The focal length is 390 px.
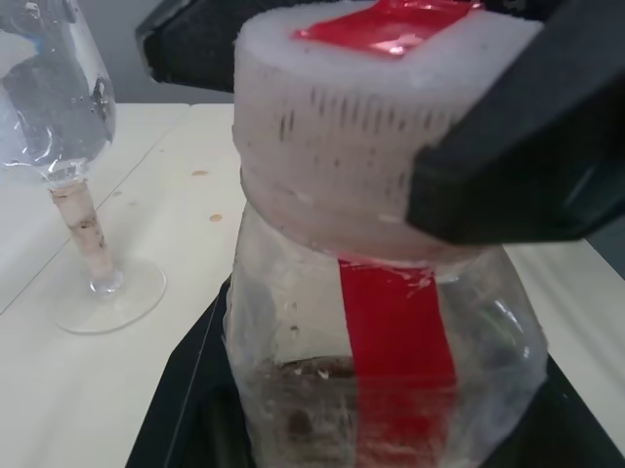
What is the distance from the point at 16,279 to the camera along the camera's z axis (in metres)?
0.267

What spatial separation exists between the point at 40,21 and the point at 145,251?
16.5 centimetres

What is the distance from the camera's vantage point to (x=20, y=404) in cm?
19.3

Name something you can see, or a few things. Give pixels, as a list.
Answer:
- bottle (392, 370)

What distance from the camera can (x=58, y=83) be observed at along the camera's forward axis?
6.89 inches

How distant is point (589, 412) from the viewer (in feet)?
0.202

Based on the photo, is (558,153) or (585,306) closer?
(558,153)

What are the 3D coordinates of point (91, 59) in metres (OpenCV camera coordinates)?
(-0.106, -0.084, 0.181)

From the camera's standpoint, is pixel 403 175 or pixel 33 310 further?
pixel 33 310

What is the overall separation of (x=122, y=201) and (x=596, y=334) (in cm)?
37.4

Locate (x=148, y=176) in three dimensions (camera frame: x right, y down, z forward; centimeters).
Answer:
(-16.8, -6.0, 39.2)

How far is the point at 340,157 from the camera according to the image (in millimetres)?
64

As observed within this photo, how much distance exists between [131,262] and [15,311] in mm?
74

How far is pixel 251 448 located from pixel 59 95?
18.8 cm

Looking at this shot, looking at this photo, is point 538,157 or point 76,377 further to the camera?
point 76,377

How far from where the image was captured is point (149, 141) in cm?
46.6

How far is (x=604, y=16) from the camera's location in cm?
4.0

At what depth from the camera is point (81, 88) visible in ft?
0.592
